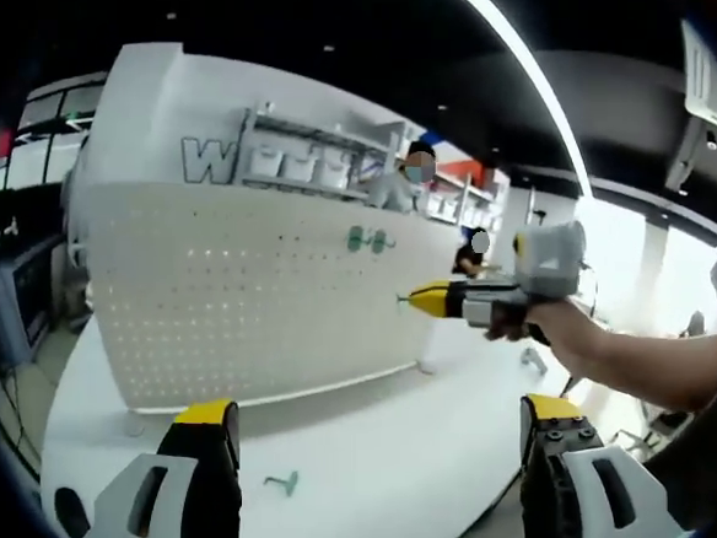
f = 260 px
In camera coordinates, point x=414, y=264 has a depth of 53.4 centimetres.
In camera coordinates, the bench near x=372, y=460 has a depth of 33.9 centimetres.
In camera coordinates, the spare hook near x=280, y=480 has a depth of 26.8 centimetres.
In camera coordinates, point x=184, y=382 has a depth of 32.7 centimetres.
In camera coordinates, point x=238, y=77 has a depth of 196.9 centimetres.
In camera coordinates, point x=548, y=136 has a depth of 257.4 centimetres.
